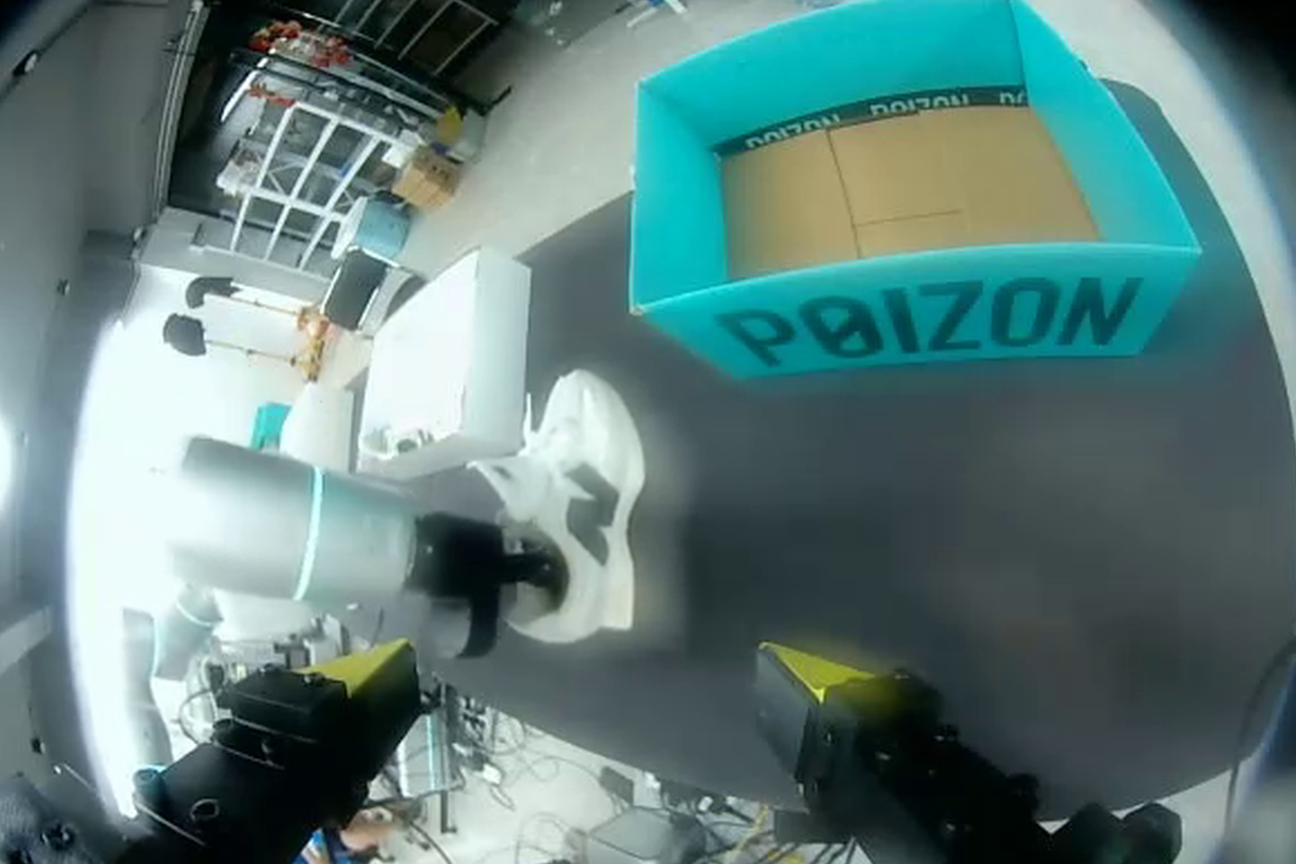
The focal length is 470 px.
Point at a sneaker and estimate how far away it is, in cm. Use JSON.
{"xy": [574, 484], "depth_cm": 46.0}
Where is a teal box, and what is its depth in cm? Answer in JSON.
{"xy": [923, 285], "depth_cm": 20.5}
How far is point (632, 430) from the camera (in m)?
0.492
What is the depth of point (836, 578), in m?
0.342
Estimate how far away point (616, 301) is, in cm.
54.7
